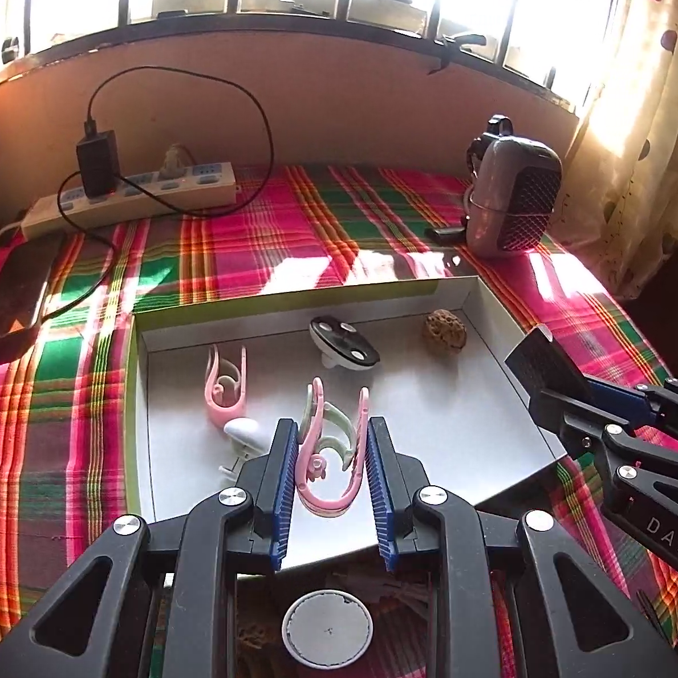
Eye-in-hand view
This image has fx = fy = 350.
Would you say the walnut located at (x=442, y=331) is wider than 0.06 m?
Nope
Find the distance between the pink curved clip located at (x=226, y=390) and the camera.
Approximately 18.2 cm
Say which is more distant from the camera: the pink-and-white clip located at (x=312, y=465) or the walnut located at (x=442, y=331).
The walnut
